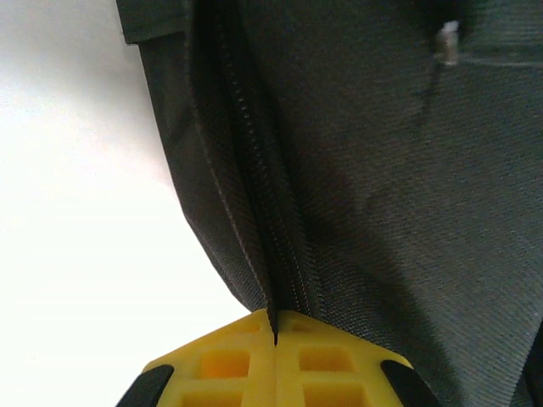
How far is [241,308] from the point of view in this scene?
0.715ft

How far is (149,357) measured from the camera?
0.202 m

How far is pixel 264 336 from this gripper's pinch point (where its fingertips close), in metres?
0.019

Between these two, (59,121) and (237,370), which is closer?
(237,370)

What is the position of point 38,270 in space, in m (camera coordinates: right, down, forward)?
(-0.117, 0.034, 0.165)

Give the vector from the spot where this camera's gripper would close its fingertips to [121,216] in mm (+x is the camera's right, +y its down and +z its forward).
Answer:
(-80, -28, 80)

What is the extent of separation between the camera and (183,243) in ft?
0.625

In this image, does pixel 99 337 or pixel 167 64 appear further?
pixel 99 337

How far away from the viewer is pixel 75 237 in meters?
0.168

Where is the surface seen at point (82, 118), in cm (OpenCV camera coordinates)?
(-8.8, -4.0, 15.4)

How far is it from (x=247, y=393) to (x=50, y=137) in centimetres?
14.9

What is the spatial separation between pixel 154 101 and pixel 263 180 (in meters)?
0.086

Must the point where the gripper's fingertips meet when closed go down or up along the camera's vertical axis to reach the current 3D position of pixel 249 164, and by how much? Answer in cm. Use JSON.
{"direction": "up", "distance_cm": 4.6}

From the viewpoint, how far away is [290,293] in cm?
9.9

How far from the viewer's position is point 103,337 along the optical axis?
7.39 inches

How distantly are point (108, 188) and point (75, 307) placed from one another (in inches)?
2.68

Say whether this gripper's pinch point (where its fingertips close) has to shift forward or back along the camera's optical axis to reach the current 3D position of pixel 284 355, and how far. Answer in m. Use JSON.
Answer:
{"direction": "back", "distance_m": 0.027}

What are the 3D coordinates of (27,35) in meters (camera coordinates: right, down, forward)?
(-0.103, -0.070, 0.139)

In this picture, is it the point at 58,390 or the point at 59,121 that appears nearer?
the point at 59,121

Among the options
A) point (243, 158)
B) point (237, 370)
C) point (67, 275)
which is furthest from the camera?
point (67, 275)

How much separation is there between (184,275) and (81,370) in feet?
0.255

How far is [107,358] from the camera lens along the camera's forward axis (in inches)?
7.57

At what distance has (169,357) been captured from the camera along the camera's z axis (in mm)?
67

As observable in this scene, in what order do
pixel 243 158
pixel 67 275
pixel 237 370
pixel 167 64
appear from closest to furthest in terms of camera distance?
1. pixel 237 370
2. pixel 243 158
3. pixel 167 64
4. pixel 67 275

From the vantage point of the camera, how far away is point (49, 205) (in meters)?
0.159

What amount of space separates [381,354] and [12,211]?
0.170 meters
